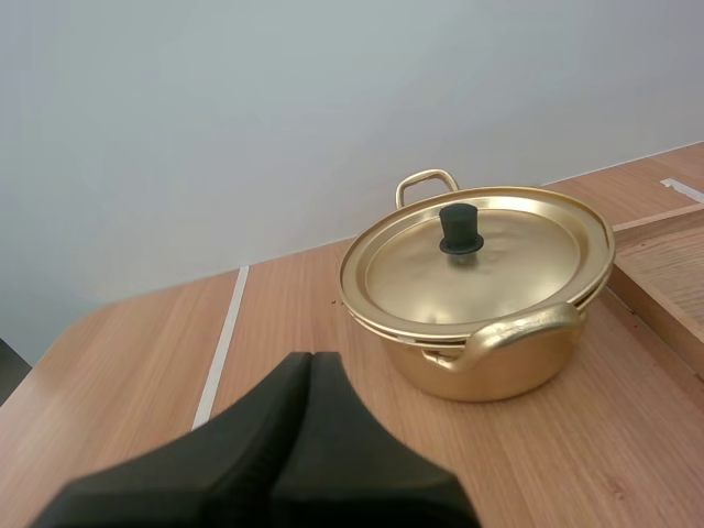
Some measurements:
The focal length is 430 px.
Input: Taking the pot at (488, 353) as the starting point, is the small black knob at (460, 229) up or down in the frame?
Output: up
Input: Does the small black knob at (460, 229) measure less than 1 centimeter in width? Yes or no?
Output: No.
